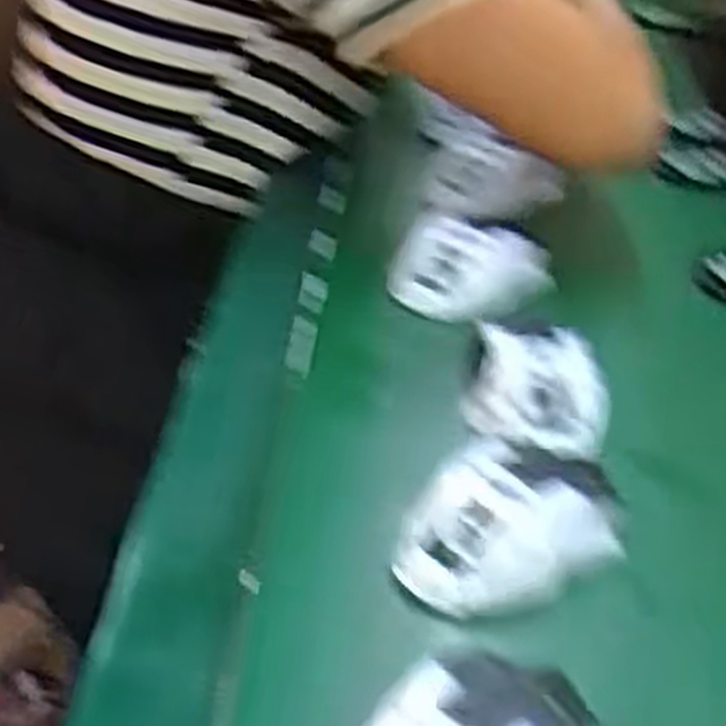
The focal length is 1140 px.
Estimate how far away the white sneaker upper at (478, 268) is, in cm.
68.5
